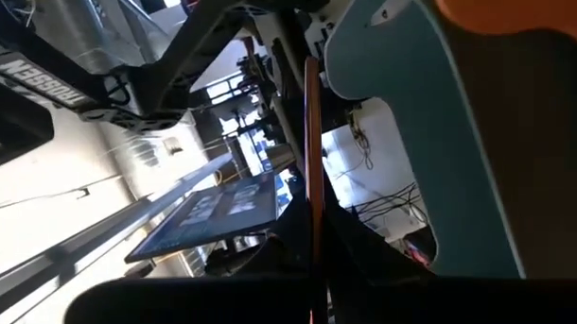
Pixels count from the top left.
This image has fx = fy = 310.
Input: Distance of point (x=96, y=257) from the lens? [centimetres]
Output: Roughly 199.6 centimetres from the viewpoint.
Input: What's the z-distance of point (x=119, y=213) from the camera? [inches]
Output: 93.5 inches from the camera.
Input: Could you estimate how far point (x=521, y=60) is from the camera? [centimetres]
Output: I'd estimate 10.1 centimetres.
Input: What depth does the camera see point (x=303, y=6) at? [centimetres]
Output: Somewhere near 29.5 centimetres.
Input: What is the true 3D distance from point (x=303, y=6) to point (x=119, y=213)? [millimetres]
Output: It's about 2524 millimetres.
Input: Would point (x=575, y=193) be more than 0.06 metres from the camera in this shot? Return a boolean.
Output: True
